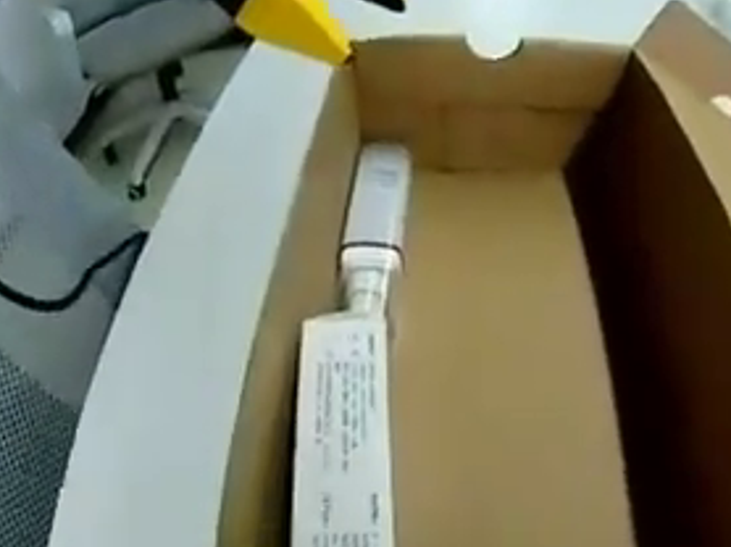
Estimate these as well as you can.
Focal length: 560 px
**What distance separates the surface at (159, 32) from the camera in cm? Just the number.**
137.3

**Range to the surface at (503, 537) in cm? Just the number.**
18.6

**What's the depth to the surface at (692, 245) in cm? Just the number.**
18.7

**Need to know how much deeper the surface at (159, 19) is than the surface at (637, 132). I need it in cm. Just the number.**
120.7

**Estimate depth: the surface at (358, 3). I need it in cm. Just the number.**
54.2

